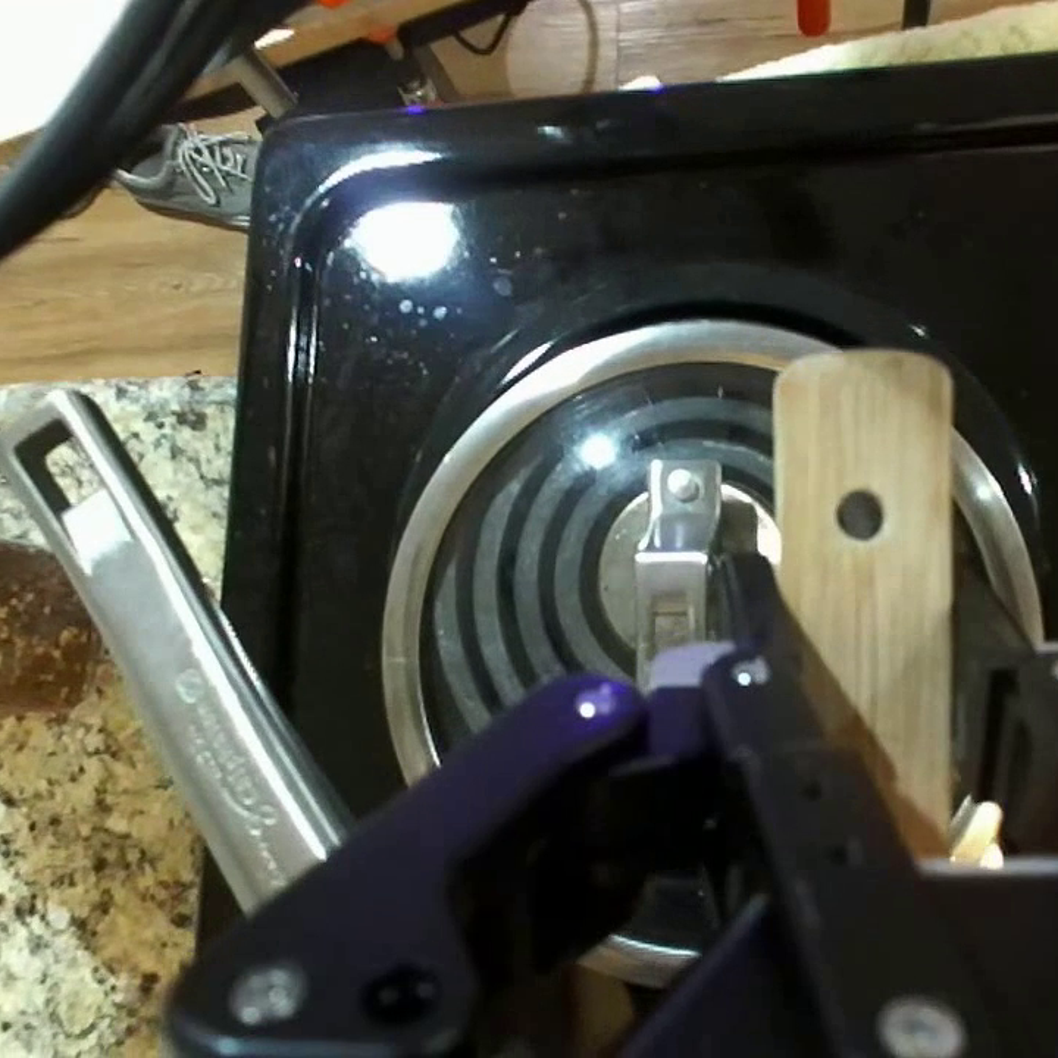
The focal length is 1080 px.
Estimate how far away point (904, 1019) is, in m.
0.07
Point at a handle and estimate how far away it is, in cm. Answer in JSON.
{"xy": [234, 754], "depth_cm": 19.8}
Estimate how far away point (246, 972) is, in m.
0.08
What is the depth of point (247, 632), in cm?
32.1
